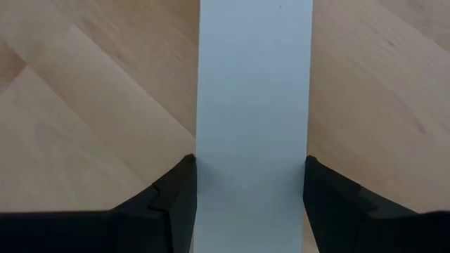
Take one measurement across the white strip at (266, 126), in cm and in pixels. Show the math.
Real size ≈ 4.8 cm
Endpoints: (197, 124), (306, 128)
Apparent size = √((306 - 197)² + (128 - 124)²) = 109 px
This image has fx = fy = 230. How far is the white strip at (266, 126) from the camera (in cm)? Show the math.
Depth = focal length × real size / apparent size = 230 × 4.8 / 109 = 10.1 cm
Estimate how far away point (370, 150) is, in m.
0.13
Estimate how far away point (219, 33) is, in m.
0.10
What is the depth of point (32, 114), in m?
0.17
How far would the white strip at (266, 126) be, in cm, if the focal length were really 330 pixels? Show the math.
Depth = focal length × real size / apparent size = 330 × 4.8 / 109 = 14.5 cm
